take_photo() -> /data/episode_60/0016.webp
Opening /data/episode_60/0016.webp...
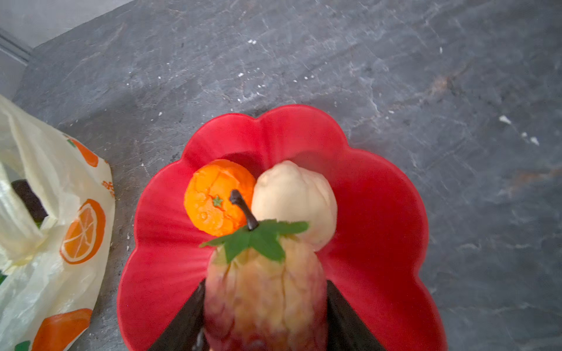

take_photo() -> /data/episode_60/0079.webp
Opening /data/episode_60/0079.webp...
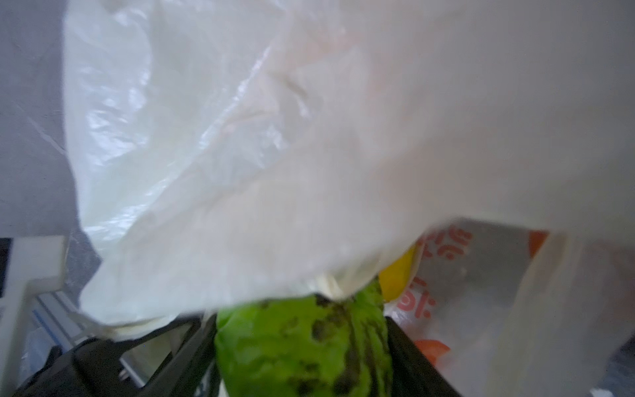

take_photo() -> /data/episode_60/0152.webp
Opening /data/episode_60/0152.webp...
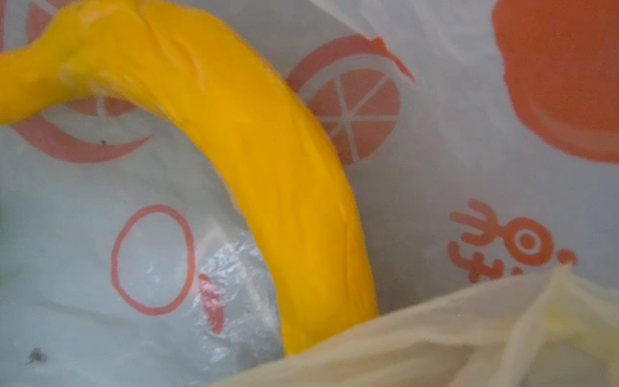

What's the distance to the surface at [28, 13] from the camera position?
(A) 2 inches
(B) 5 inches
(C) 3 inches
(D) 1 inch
B

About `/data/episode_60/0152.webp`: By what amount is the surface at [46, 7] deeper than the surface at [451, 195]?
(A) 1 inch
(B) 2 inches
A

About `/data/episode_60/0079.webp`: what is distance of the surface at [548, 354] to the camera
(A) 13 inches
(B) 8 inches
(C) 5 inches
C

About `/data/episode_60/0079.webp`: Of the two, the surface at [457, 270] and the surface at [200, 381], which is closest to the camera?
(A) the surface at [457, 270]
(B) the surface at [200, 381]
B

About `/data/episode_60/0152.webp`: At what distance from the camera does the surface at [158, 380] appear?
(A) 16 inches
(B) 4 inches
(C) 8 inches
B

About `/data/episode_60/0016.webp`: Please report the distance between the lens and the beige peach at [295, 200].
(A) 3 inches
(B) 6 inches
B

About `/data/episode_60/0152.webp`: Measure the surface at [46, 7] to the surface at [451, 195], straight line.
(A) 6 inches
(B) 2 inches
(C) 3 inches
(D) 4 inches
A

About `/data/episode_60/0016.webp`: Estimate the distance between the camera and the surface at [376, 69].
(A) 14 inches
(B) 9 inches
B

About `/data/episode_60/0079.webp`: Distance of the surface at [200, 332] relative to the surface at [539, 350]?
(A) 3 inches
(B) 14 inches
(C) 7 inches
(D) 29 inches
C

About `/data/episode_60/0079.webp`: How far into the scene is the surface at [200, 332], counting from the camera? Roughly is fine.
3 inches

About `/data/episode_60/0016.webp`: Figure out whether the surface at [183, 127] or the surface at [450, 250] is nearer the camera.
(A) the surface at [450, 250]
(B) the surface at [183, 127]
A

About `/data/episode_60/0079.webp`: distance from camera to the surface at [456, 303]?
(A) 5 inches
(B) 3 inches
A

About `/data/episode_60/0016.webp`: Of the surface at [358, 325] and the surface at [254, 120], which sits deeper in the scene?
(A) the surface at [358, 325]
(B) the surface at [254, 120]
B

